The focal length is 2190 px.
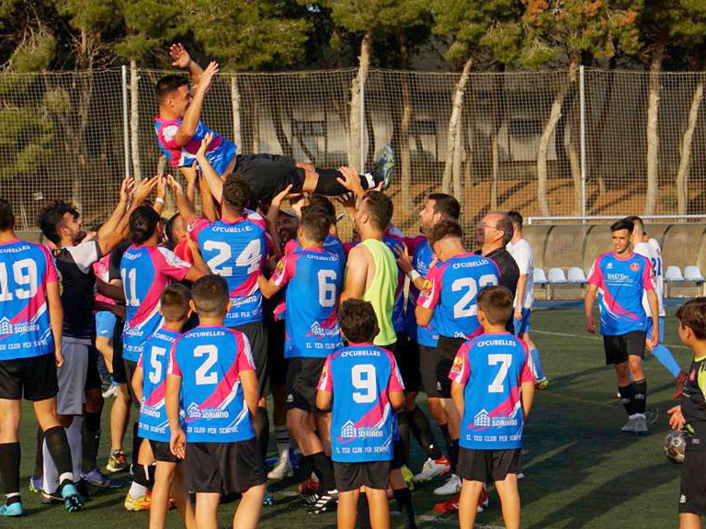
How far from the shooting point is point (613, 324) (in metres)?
22.1

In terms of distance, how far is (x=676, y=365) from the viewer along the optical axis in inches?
976

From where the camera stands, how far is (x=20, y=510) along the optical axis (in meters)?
15.2

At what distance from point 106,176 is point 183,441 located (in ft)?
150

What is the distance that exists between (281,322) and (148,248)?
2658 millimetres

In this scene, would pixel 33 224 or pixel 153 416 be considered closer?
pixel 153 416

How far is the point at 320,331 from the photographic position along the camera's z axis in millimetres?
15522

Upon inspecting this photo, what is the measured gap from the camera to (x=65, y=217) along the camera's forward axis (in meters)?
16.7

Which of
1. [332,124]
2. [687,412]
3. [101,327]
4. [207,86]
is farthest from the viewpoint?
[332,124]

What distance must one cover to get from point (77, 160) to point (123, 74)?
852 centimetres

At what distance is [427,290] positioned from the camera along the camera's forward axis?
611 inches

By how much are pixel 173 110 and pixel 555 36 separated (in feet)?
161

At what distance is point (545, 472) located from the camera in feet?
58.3

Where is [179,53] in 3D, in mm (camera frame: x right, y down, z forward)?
(-1318, -1605, 16624)

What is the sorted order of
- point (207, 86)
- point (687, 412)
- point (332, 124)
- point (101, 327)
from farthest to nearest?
point (332, 124) > point (101, 327) > point (207, 86) > point (687, 412)

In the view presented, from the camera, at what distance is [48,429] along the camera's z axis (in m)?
15.5

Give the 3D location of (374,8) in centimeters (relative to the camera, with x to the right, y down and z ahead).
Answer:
(63, -750, 6408)

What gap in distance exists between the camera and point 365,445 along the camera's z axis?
1290 cm

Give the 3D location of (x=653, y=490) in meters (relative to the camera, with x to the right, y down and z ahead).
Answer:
(2.26, 1.70, 16.47)

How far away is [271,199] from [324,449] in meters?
2.35

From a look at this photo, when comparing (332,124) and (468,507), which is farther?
(332,124)

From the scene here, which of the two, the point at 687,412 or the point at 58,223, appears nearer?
the point at 687,412

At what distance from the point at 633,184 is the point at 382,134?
9.15 metres
